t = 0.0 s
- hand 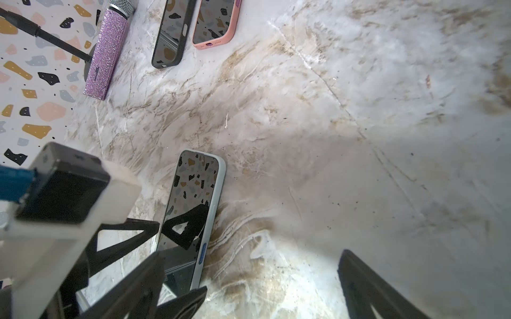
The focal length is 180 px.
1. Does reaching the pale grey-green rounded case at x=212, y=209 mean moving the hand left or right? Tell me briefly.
Left, that's it.
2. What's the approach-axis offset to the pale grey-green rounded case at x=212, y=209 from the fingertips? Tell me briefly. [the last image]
Looks like 9.0 centimetres.
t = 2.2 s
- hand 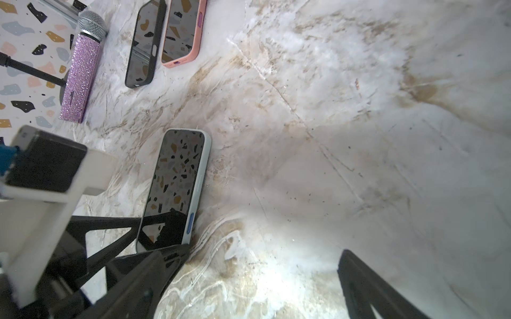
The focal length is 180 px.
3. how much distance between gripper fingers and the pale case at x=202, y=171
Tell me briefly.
My estimate: 13.0 centimetres.
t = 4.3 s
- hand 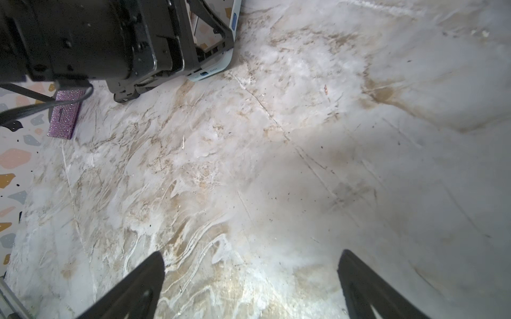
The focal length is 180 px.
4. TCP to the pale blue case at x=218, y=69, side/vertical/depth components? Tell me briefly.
3.8 centimetres left, 7.9 centimetres up and 18.2 centimetres forward from the fingertips.
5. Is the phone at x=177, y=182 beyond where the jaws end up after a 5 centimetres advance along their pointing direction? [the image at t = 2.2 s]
Yes.
